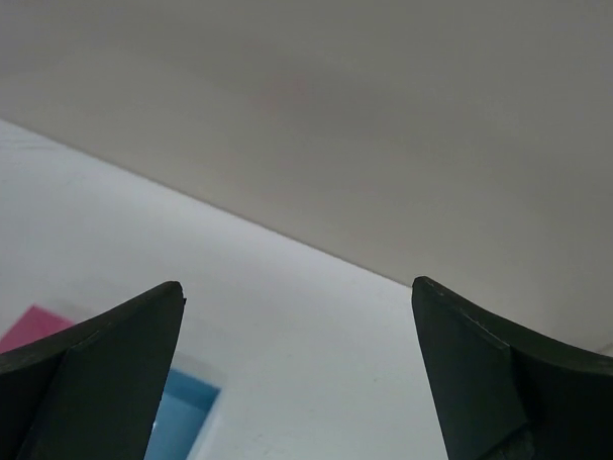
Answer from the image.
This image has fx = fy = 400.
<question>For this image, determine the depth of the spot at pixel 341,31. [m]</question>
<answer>0.397 m</answer>
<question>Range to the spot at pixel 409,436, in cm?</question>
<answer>48.2 cm</answer>
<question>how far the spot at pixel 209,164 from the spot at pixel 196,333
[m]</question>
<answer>0.240 m</answer>
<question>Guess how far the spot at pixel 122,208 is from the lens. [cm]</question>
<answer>60.4 cm</answer>
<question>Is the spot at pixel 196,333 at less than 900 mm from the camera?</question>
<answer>yep</answer>
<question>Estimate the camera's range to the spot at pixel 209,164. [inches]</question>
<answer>23.0 in</answer>
